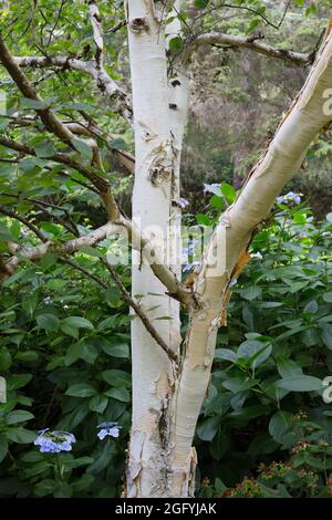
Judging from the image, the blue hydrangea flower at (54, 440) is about 0.13 m long.
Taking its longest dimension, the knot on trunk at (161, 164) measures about 0.15 m.
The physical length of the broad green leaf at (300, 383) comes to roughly 0.14 m.
